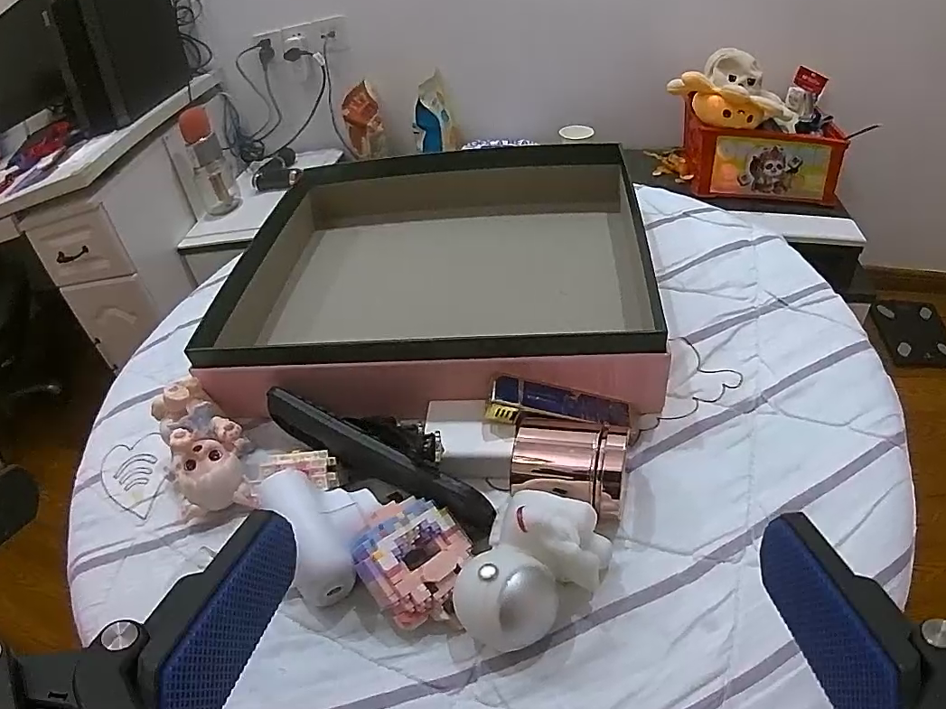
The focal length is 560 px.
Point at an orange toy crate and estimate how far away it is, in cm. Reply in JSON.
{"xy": [783, 166], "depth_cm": 100.5}
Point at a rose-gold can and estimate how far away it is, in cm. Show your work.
Pixel: (572, 460)
Endpoints: (511, 462), (622, 478)
Span in pixels = sqrt((622 - 511)**2 + (478 - 462)**2) = 112 px
Real span ~ 5.1 cm
Depth = focal length * real span / span in pixels = 560 * 5.1 / 112 = 25.5 cm
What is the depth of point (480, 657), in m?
0.220
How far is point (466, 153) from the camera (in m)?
0.447
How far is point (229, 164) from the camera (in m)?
1.106
